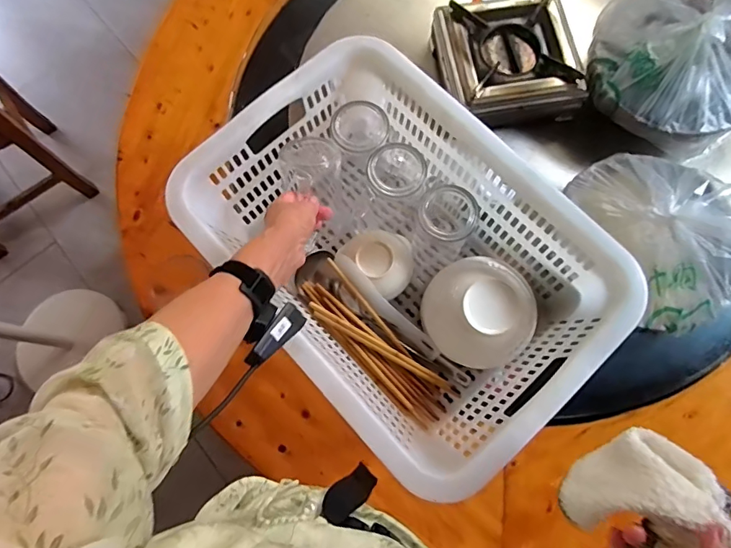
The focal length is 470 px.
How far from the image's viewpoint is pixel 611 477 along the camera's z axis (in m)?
0.385

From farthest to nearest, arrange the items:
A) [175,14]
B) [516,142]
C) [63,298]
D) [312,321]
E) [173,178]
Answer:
[63,298] → [175,14] → [516,142] → [312,321] → [173,178]

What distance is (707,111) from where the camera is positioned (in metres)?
0.677

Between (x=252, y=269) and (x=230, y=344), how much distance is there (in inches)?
3.08

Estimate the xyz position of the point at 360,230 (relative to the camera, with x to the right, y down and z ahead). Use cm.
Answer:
(-0.8, -6.6, 71.3)

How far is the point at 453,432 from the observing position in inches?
23.79

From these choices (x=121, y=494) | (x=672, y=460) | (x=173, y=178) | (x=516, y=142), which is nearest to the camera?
(x=121, y=494)

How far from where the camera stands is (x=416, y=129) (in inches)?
26.53

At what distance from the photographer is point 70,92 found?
176.9 centimetres

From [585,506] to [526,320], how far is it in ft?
0.864

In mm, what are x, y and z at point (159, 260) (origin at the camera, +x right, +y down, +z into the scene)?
(-343, -22, 774)

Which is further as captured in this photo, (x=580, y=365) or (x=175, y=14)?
(x=175, y=14)

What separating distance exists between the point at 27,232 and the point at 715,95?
1838 millimetres

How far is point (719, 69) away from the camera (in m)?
0.681

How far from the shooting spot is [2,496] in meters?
0.223

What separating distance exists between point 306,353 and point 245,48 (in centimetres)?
63.1

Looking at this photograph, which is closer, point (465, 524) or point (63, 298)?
point (465, 524)

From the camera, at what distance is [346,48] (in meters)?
0.628

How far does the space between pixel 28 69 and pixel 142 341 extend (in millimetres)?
2010

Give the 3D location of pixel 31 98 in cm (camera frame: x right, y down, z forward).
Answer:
(-124.0, -65.0, 172.9)

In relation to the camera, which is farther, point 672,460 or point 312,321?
point 312,321

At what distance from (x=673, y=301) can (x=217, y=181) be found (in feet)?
1.996

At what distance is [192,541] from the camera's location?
0.829ft
